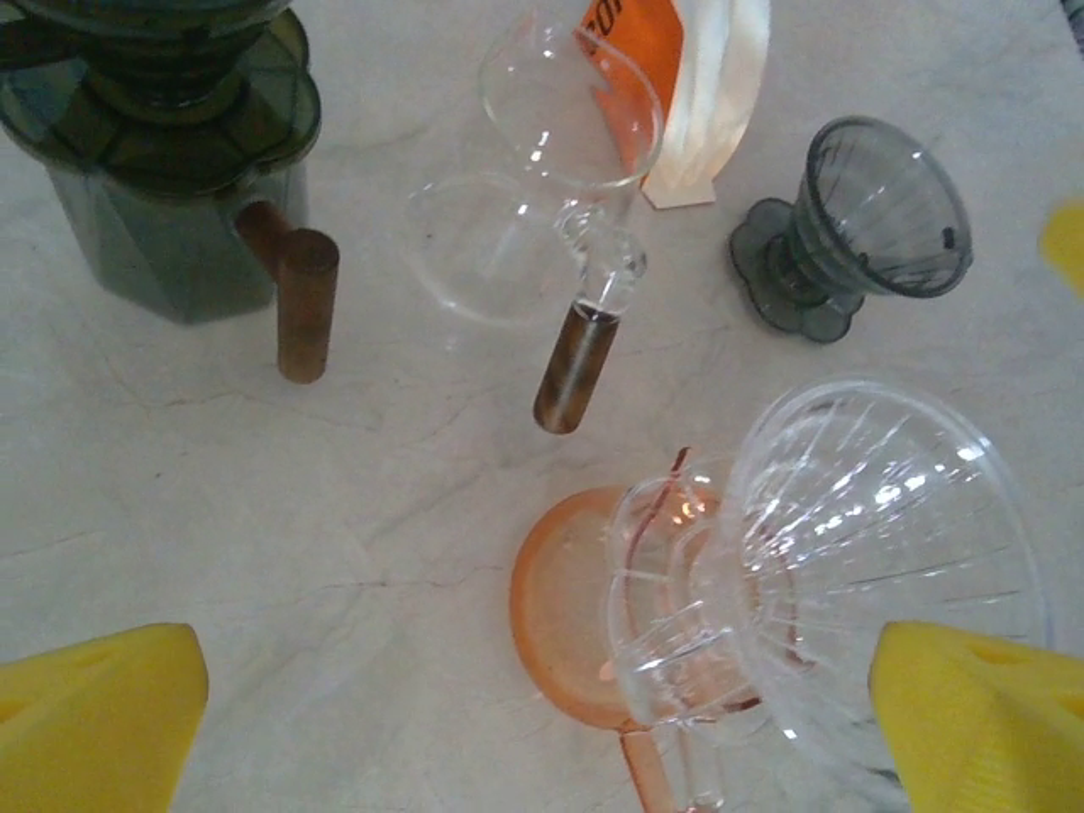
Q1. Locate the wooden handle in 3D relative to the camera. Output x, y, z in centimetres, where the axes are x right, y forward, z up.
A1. [1.8, 26.3, 1.7]

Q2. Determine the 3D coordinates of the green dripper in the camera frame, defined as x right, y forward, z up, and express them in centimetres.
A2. [-11.0, 20.0, 6.7]

